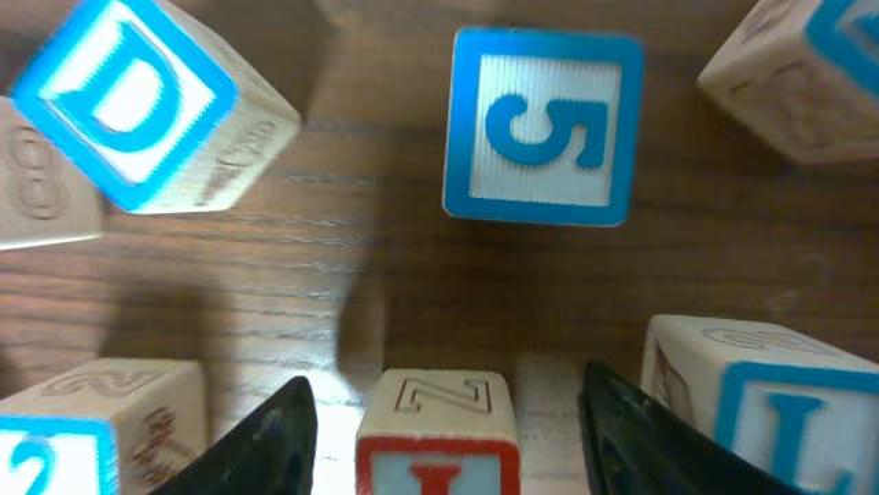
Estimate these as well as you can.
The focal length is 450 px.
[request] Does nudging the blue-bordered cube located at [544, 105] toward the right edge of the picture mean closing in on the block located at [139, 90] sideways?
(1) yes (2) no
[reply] 2
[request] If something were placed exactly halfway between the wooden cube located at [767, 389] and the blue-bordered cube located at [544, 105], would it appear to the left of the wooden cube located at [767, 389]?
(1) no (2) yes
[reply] 2
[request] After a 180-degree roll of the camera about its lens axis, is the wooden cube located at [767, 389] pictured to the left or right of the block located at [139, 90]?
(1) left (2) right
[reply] 1
